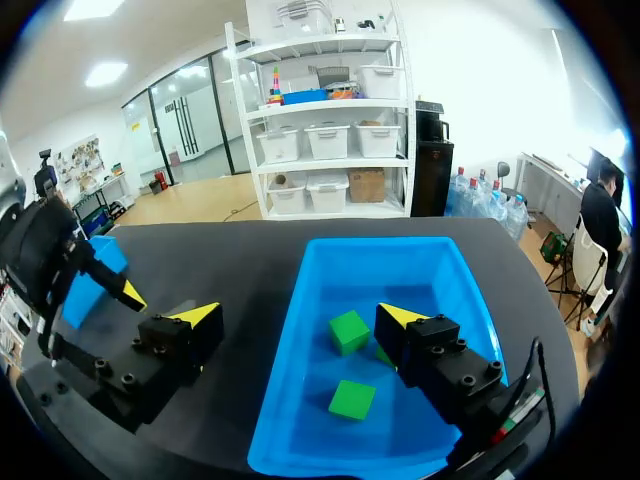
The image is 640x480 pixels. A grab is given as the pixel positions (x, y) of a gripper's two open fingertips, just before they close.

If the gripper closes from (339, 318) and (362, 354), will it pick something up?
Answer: Yes

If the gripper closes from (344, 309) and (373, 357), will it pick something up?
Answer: Yes

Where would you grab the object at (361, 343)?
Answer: [[348, 307], [354, 369]]

